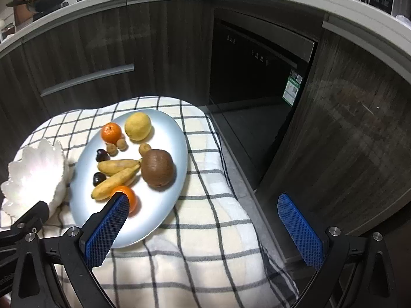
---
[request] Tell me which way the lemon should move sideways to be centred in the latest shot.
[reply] Right.
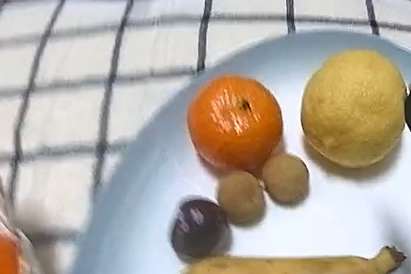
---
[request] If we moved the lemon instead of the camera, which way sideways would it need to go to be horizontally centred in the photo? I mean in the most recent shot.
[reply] Left.
